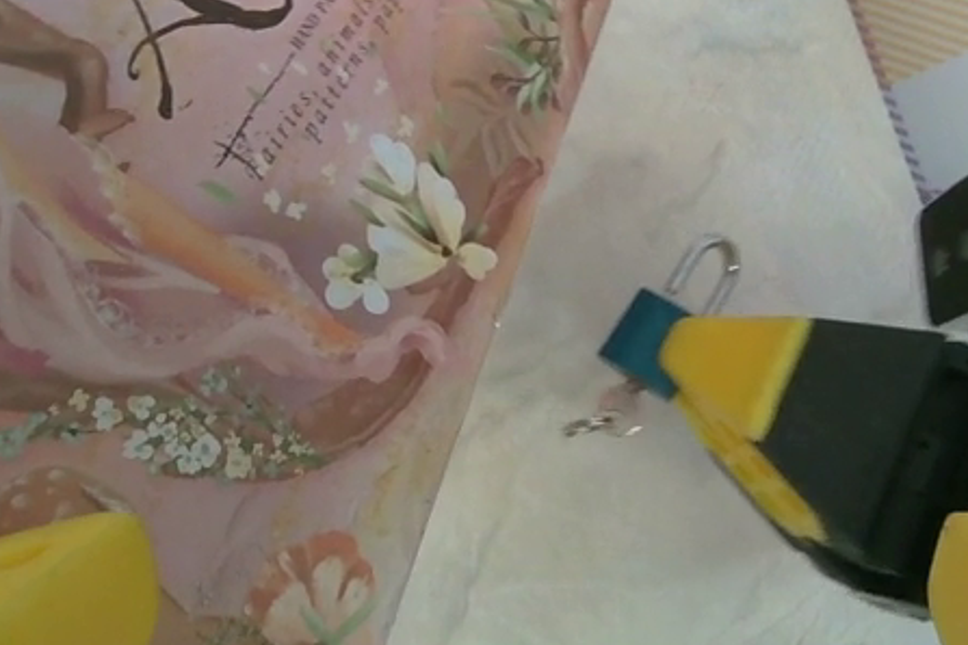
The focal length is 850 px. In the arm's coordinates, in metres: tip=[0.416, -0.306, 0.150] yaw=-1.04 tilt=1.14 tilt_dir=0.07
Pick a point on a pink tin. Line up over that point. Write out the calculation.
Pink tin: at (180, 152)
Spot straight below the gripper: (326, 593)
Offset right in the picture ≈ -0.034 m
Offset up in the picture ≈ 0.058 m
Picture right, in the arm's axes = (cos(yaw), sin(yaw)) = (cos(-1.04), sin(-1.04)) = (0.506, -0.862)
Picture up, in the arm's axes = (-sin(yaw), cos(yaw)) = (0.862, 0.506)
Move = offset right * picture right + offset up * picture up = -0.034 * (0.506, -0.862) + 0.058 * (0.862, 0.506) = (0.033, 0.059) m
New position = tip + move = (0.416, -0.306) + (0.033, 0.059) = (0.449, -0.247) m
Distance to move = sqrt(0.033^2 + 0.059^2) = 0.068 m
Lined up already (within 0.02 m)? 0.068 >= 0.02, so no
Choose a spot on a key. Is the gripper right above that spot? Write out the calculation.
Key: at (603, 420)
Spot straight below the gripper: (326, 593)
Offset right in the picture ≈ 0.150 m
Offset up in the picture ≈ 0.072 m
Picture right, in the arm's axes = (cos(yaw), sin(yaw)) = (cos(-1.04), sin(-1.04)) = (0.506, -0.862)
Picture up, in the arm's axes = (-sin(yaw), cos(yaw)) = (0.862, 0.506)
Move = offset right * picture right + offset up * picture up = 0.150 * (0.506, -0.862) + 0.072 * (0.862, 0.506) = (0.138, -0.093) m
New position = tip + move = (0.416, -0.306) + (0.138, -0.093) = (0.554, -0.399) m
Distance to move = sqrt(0.138^2 + (-0.093)^2) = 0.166 m
Lined up (within 0.02 m)? 0.166 >= 0.02, so no
